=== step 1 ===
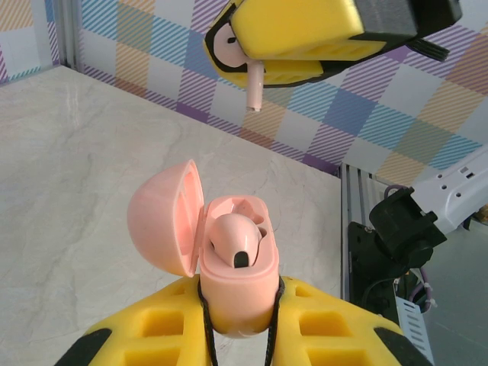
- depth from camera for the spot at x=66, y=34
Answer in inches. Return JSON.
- {"answer_in": 27.8}
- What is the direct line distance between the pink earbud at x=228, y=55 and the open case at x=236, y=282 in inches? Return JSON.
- {"answer_in": 3.2}
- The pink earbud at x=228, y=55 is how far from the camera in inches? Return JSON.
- {"answer_in": 4.3}
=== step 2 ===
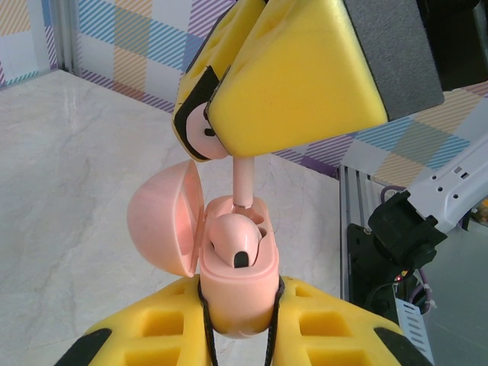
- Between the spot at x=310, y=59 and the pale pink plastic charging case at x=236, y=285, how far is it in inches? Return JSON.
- {"answer_in": 2.1}
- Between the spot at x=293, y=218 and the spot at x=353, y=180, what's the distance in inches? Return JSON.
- {"answer_in": 9.6}
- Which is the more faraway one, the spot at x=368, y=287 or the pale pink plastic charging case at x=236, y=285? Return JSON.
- {"answer": "spot at x=368, y=287"}
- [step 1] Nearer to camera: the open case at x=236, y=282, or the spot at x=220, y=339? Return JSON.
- {"answer": "open case at x=236, y=282"}
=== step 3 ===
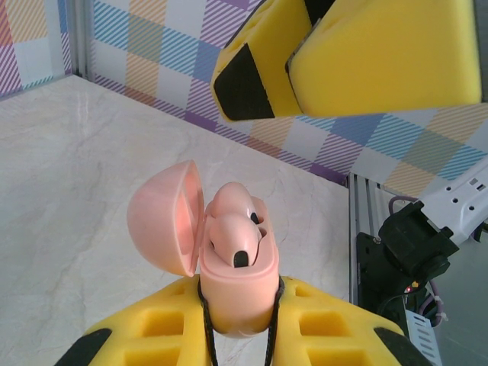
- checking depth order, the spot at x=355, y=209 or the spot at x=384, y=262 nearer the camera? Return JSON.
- {"answer": "spot at x=384, y=262"}
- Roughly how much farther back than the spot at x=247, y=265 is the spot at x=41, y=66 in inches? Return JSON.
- {"answer_in": 23.6}
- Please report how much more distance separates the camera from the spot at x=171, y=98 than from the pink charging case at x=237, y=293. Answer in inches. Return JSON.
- {"answer_in": 27.4}
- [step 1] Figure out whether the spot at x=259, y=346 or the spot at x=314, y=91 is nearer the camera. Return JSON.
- {"answer": "spot at x=259, y=346"}
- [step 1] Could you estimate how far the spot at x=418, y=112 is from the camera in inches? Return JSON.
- {"answer_in": 24.7}
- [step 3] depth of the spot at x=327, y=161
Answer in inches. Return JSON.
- {"answer_in": 29.0}
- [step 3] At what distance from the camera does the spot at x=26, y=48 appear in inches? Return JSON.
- {"answer_in": 24.3}
